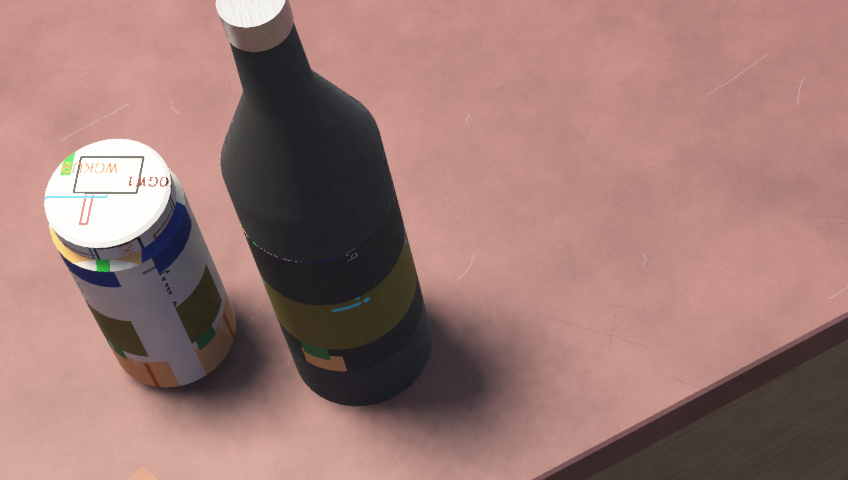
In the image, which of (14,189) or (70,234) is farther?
(14,189)

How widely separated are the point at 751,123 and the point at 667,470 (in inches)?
24.39

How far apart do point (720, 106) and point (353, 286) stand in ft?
0.927

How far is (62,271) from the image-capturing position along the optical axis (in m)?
1.163

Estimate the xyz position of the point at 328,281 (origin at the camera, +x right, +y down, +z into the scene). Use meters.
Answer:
(-0.046, 0.020, 0.982)

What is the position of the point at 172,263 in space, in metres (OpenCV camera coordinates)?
(-0.125, 0.012, 1.020)

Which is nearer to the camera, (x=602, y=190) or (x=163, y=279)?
(x=163, y=279)

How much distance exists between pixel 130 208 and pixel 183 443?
0.519 ft

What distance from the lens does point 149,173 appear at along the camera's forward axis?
100.7cm

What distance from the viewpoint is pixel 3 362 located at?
44.74 inches

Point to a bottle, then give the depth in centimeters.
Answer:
(320, 215), 93.5 centimeters

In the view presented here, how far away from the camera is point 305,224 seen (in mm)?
939

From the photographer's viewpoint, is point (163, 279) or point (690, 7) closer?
point (163, 279)

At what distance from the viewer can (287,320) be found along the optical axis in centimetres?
103.4

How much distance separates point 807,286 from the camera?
43.13 inches

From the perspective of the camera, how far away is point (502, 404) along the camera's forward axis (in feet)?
3.551

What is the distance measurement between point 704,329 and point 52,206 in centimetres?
34.7

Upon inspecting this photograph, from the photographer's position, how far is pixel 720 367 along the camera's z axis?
1077mm
